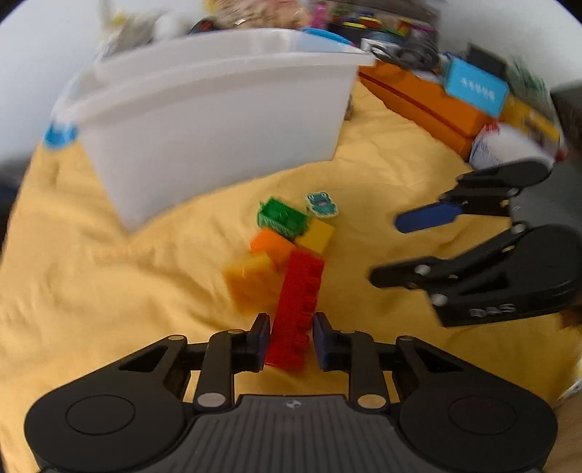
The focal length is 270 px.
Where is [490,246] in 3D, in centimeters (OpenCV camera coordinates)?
(10.5, -0.7, 11.5)

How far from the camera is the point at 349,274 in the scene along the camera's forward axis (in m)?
0.206

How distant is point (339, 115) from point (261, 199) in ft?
0.393

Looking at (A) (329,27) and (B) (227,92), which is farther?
(A) (329,27)

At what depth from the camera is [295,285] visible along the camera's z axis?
153 mm

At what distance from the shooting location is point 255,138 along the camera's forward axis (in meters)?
0.212

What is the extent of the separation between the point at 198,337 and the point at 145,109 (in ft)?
0.498

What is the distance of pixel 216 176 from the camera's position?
22.1 centimetres

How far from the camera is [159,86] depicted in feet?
0.401

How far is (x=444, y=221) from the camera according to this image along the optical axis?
0.184 meters

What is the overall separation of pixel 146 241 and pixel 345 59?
0.732ft

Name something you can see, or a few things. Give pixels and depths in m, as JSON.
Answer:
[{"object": "long red brick", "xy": [297, 312], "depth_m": 0.146}, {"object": "white bin", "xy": [218, 120], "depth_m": 0.177}]

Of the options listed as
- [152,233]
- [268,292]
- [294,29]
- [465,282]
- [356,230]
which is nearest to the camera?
[465,282]

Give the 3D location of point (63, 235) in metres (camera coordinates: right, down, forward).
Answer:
(-0.226, -0.023, 0.197)

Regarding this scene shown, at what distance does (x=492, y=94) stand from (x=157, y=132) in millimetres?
432

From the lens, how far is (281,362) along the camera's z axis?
0.134 m

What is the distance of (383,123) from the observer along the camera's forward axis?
0.369 m

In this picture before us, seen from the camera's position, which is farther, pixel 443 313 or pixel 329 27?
pixel 329 27
